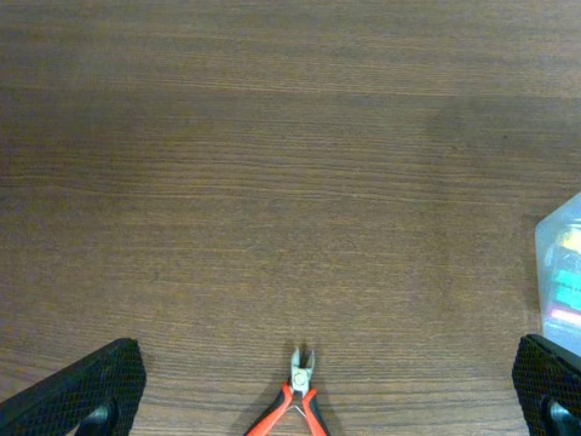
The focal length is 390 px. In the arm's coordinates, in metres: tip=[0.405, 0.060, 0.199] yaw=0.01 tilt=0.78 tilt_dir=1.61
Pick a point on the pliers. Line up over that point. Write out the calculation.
Pliers: at (299, 380)
Going straight down, the gripper lands at: (336, 352)
Error right in the picture ≈ -0.026 m
Error up in the picture ≈ -0.019 m
Picture right, in the arm's axes = (cos(yaw), sin(yaw)) = (cos(0.01), sin(0.01)) = (1.000, 0.010)
Picture up, in the arm's axes = (-sin(yaw), cos(yaw)) = (-0.010, 1.000)
Move = error right · picture right + error up · picture up = -0.026 · (1.000, 0.010) + (-0.019) · (-0.010, 1.000) = (-0.026, -0.019) m
Target = tip + move = (0.405, 0.060) + (-0.026, -0.019) = (0.379, 0.041) m
Distance to move = √((-0.026)² + (-0.019)²) = 0.032 m
Already lined up (within 0.02 m)? 0.032 ≥ 0.02, so no
